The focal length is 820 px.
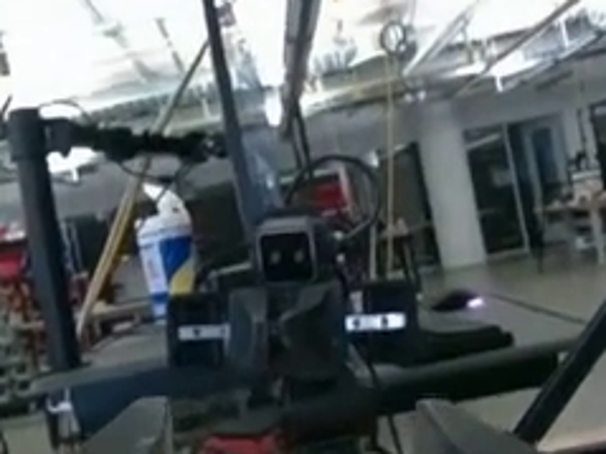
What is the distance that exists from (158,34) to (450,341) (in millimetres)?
4043

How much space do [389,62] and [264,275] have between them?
4340 mm

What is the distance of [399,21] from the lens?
15.861ft

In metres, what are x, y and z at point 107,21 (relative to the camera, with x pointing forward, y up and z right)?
(4.613, 1.147, -1.107)

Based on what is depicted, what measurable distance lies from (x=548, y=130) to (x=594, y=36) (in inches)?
23.59

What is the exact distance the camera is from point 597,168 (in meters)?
4.917

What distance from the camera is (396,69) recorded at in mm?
4857

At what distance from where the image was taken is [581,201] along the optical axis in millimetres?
4909

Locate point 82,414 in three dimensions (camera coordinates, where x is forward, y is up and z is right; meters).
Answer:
(1.095, -0.259, -0.306)

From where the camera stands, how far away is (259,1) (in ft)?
12.837

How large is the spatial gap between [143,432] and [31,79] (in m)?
4.885

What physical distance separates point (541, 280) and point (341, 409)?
3980mm

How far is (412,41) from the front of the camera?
4.858 m

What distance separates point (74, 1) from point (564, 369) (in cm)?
411.2

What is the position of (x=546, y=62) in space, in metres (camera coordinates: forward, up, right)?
(4.938, 0.931, 1.370)

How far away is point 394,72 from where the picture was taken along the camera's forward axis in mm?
4854

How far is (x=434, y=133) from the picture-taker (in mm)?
4844

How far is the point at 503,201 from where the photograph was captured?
15.996 ft
